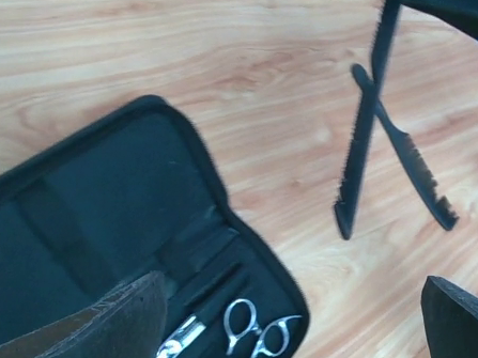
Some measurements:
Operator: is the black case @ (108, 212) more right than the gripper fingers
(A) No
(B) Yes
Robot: A
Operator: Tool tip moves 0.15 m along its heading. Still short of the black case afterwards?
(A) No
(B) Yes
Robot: A
